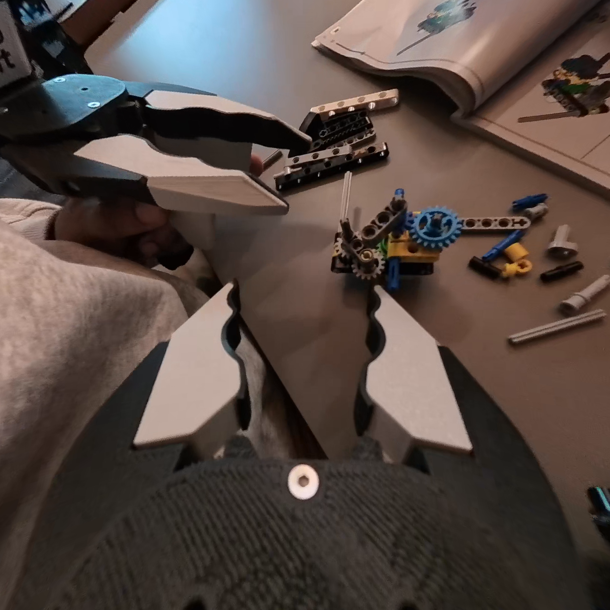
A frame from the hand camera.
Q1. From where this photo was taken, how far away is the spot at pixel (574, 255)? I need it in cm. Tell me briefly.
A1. From where the picture was taken, the spot at pixel (574, 255) is about 13.0 cm away.

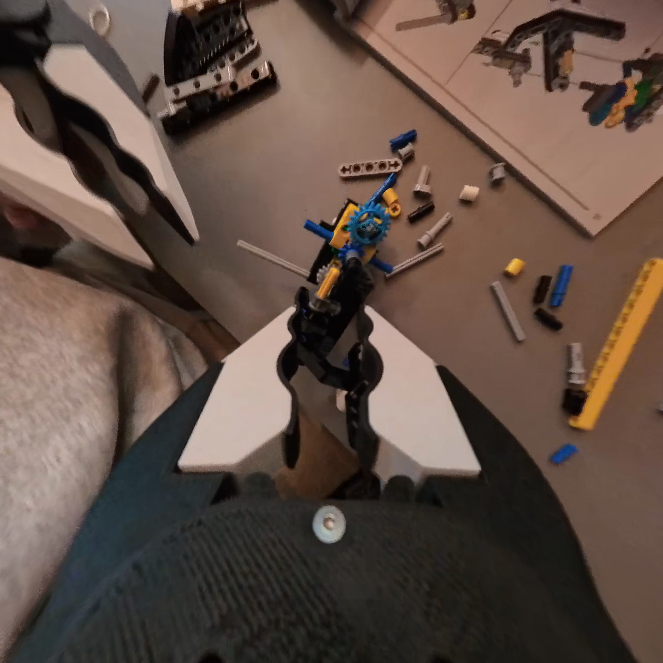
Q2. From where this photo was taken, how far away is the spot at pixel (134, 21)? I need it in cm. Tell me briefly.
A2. From where the picture was taken, the spot at pixel (134, 21) is about 19.3 cm away.

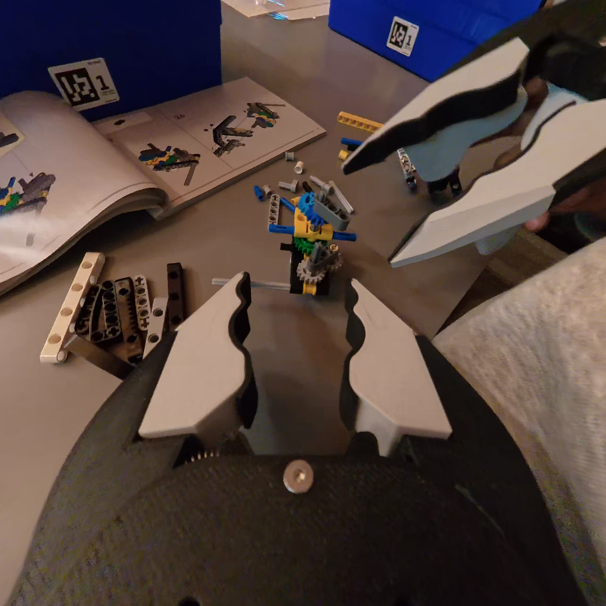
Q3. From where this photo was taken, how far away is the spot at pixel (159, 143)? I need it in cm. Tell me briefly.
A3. From where the picture was taken, the spot at pixel (159, 143) is about 22.2 cm away.

